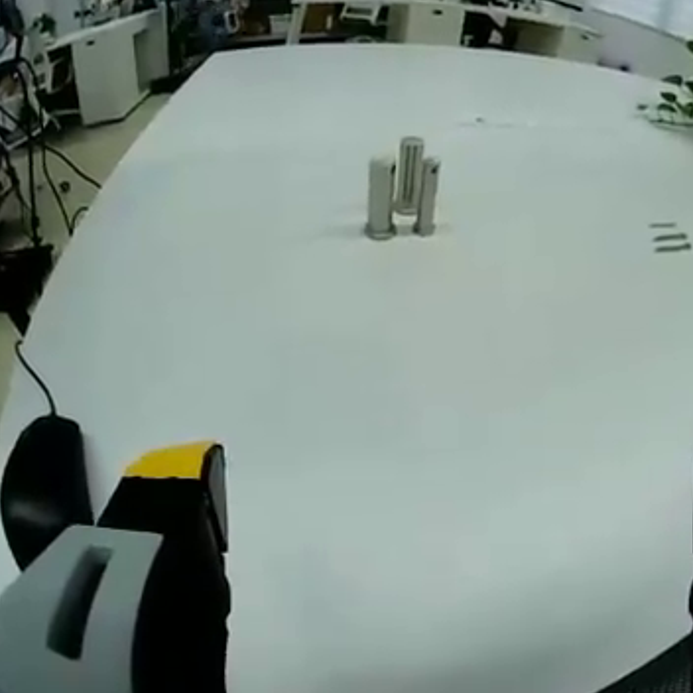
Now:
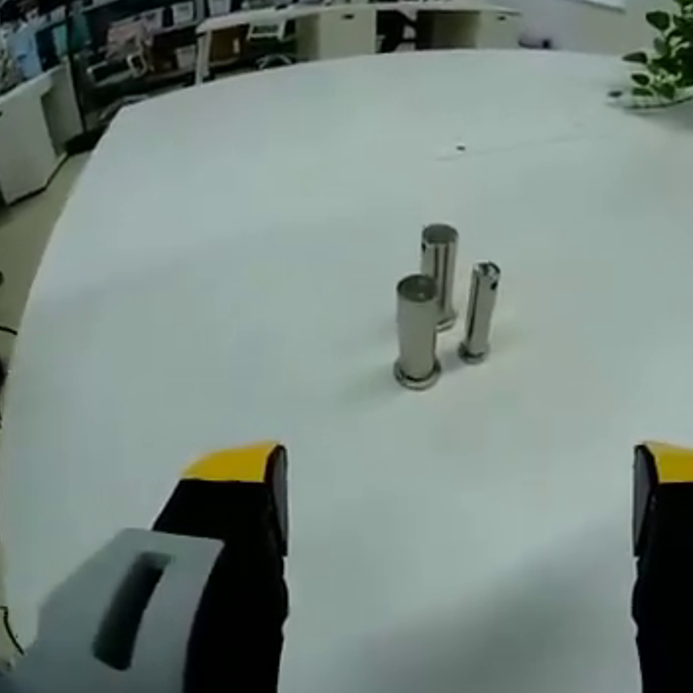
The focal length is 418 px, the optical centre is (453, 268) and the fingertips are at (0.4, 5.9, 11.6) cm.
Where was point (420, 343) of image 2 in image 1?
[381, 206]
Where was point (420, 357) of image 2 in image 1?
[380, 216]
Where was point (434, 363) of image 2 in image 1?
[390, 225]
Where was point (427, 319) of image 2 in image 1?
[387, 189]
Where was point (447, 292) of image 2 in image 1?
[414, 186]
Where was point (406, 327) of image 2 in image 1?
[373, 196]
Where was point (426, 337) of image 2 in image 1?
[385, 202]
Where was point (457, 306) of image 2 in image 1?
[416, 194]
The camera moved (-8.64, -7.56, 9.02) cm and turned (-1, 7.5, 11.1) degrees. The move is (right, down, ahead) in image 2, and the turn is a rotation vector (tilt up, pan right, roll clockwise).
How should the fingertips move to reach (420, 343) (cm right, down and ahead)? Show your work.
In image 1: (381, 206)
Lens distortion: small
Without the rotation = (381, 206) rotated by (1, -7.5, -11.1) degrees = (311, 217)
Shift in y = 217 - 343 = -126 px
Pixels from centre = 217 - 268 = -51 px
Depth = (focal length * move down - pixels from centre * move ahead) / shift = (418 * (-7.56) - (-51) * 9.02) / (-126) = (-3160.08 - (-460.02)) / (-126) = -2700.06 / (-126) = 21.4 cm
Right of the camera = (x - centre x) * depth / focal length = (420 - 453) * 21.4 / 418 = -1.7 cm
Down from the camera = (y - centre y) * depth / focal length = (343 - 268) * 21.4 / 418 = 3.8 cm
From the fingertips = (right, down, depth) - fingertips = (-1.7, 3.8, 21.4) - (0.4, 5.9, 11.6) = (-2.1, -2.1, 9.8) cm
Between the fingers? no
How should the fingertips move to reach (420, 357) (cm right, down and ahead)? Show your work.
In image 1: (380, 216)
Lens distortion: small
Without the rotation = (380, 216) rotated by (1, -7.5, -11.1) degrees = (312, 228)
Shift in y = 228 - 357 = -129 px
Pixels from centre = 228 - 268 = -40 px
Depth = (focal length * move down - pixels from centre * move ahead) / shift = (418 * (-7.56) - (-40) * 9.02) / (-129) = (-3160.08 - (-360.8)) / (-129) = -2799.28 / (-129) = 21.7 cm
Right of the camera = (x - centre x) * depth / focal length = (420 - 453) * 21.7 / 418 = -1.7 cm
Down from the camera = (y - centre y) * depth / focal length = (357 - 268) * 21.7 / 418 = 4.6 cm
From the fingertips = (right, down, depth) - fingertips = (-1.7, 4.6, 21.7) - (0.4, 5.9, 11.6) = (-2.1, -1.3, 10.1) cm
Between the fingers? no
